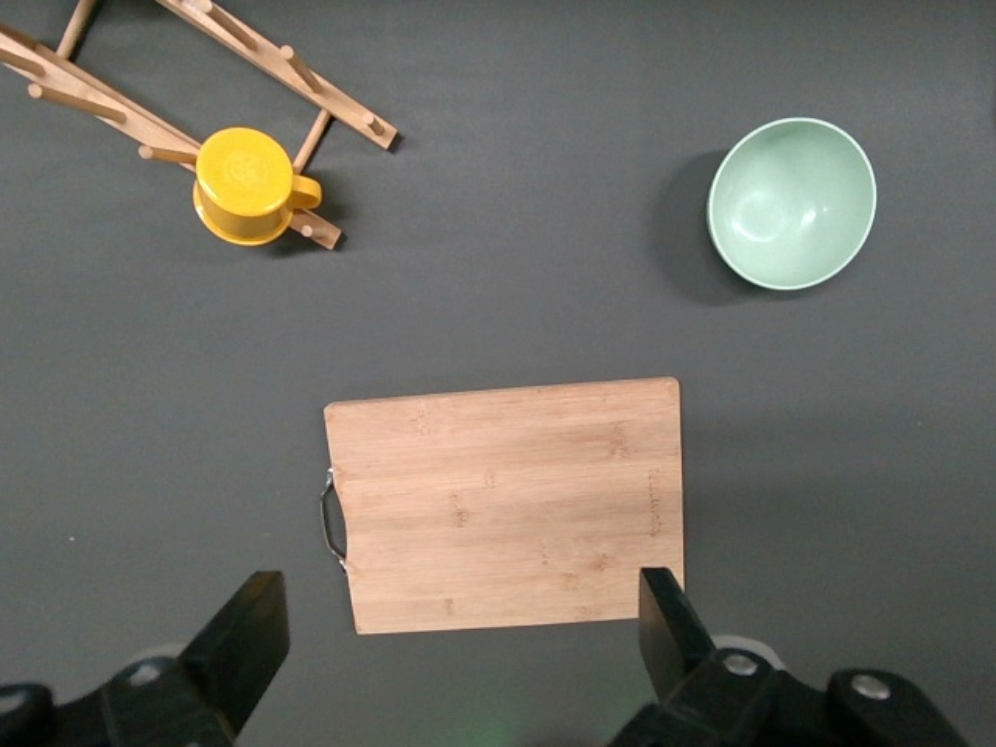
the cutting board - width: 32.2 centimetres
